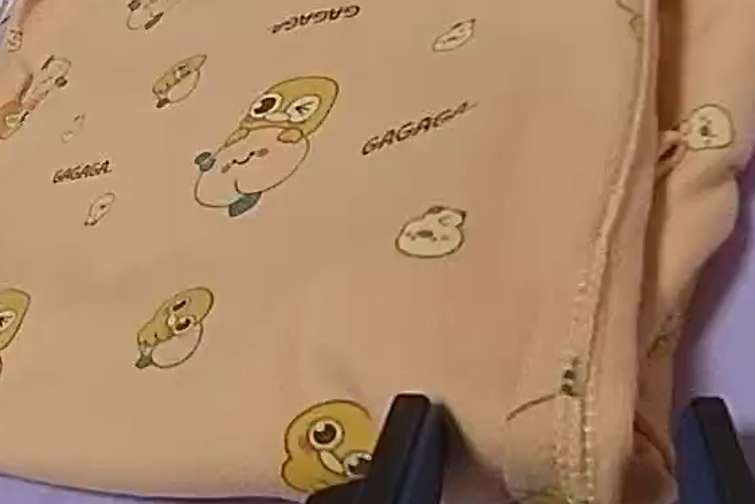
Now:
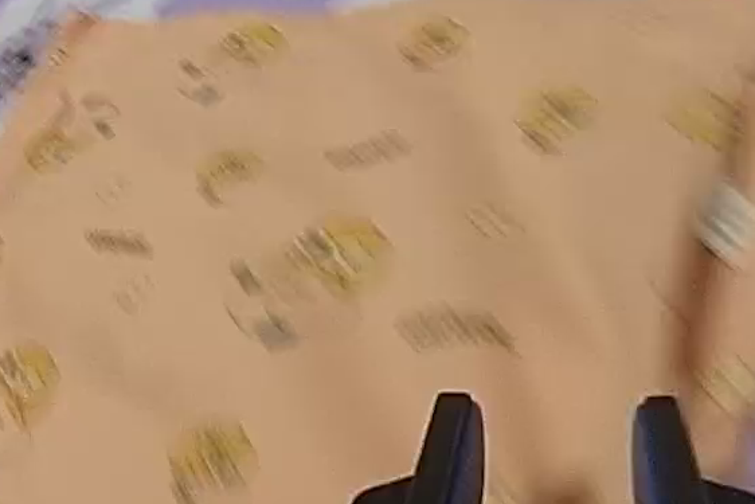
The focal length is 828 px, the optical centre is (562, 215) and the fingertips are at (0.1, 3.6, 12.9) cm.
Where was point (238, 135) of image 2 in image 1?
[185, 44]
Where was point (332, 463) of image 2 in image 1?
[299, 290]
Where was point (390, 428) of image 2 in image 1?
[355, 236]
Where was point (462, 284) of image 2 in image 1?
[415, 100]
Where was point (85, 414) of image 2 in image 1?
[58, 332]
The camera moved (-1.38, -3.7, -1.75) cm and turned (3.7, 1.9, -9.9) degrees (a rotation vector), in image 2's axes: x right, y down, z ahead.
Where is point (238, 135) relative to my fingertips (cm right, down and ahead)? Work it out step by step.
In image 1: (185, 44)
Lens distortion: too large to triangulate
Estimated depth ≈ 29.1 cm
Right of the camera ≈ -12.1 cm
Down from the camera ≈ -3.0 cm
From the fingertips = (right, down, depth) - fingertips = (-12.1, -3.0, 29.1) - (0.1, 3.6, 12.9) = (-12.2, -6.6, 16.2) cm
Between the fingers? no
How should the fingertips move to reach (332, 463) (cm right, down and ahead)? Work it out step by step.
In image 1: (299, 290)
Lens distortion: too large to triangulate
Estimated depth ≈ 19.0 cm
Right of the camera ≈ -5.6 cm
Down from the camera ≈ 6.0 cm
From the fingertips = (right, down, depth) - fingertips = (-5.6, 6.0, 19.0) - (0.1, 3.6, 12.9) = (-5.7, 2.4, 6.1) cm
Between the fingers? no
